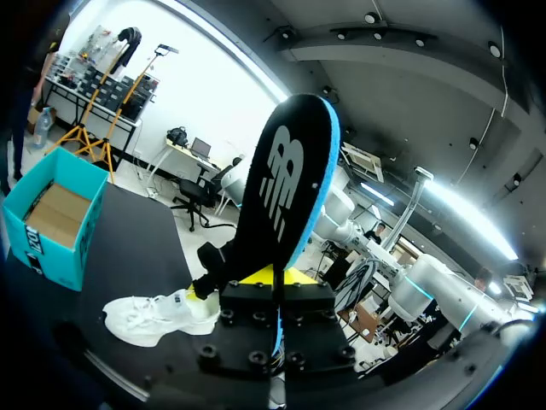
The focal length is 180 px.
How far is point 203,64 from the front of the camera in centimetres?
224.0

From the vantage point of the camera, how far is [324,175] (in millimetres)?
92

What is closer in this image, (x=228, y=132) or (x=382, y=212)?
(x=228, y=132)

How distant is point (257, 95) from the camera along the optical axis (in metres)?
3.140

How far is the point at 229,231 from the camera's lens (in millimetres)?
2971

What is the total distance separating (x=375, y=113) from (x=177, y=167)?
4.231m

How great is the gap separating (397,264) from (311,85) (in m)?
3.918

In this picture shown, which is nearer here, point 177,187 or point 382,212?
point 177,187

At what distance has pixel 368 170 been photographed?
4473mm

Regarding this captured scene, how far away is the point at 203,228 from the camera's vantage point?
2.471 metres

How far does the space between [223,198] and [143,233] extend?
289.8 cm

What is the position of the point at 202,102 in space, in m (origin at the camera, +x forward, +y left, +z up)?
(2.642, 1.314, 1.748)

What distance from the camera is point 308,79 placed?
3.216 meters

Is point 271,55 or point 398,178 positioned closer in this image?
point 271,55

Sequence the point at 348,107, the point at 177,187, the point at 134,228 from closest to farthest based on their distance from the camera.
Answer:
the point at 134,228 → the point at 177,187 → the point at 348,107

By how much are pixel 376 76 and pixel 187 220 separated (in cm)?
382.3

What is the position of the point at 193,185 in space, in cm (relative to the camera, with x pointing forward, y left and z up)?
(234.3, 118.1, 21.5)

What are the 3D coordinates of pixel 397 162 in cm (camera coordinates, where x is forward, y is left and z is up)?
(410.5, -333.0, 106.1)

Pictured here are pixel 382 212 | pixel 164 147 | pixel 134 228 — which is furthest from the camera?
pixel 382 212

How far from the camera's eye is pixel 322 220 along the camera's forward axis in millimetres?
541

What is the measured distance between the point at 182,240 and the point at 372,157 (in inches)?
156.03

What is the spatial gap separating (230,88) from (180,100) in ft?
3.130

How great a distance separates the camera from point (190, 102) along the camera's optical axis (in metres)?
2.521
